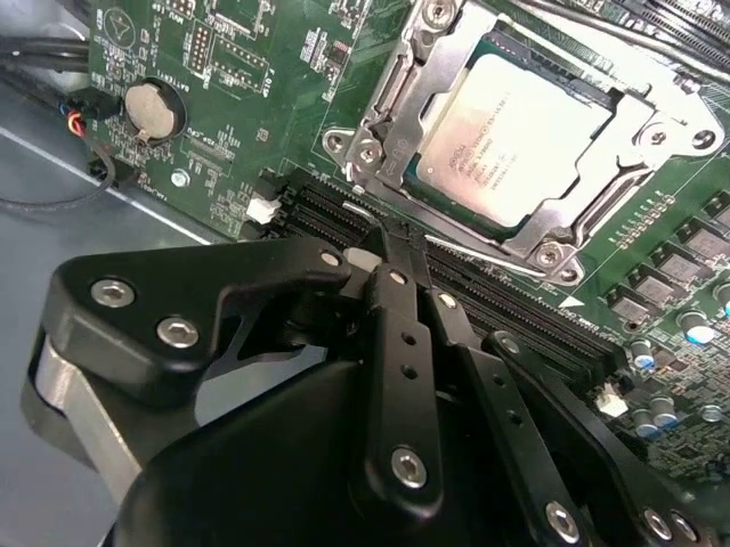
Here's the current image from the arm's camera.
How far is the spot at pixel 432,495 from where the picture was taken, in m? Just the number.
0.061
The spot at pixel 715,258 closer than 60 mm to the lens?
no
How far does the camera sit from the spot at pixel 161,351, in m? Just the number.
0.065
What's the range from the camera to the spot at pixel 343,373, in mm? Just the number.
85
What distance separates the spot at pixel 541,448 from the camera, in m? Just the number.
0.078
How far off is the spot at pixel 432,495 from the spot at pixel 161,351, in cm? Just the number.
4.3
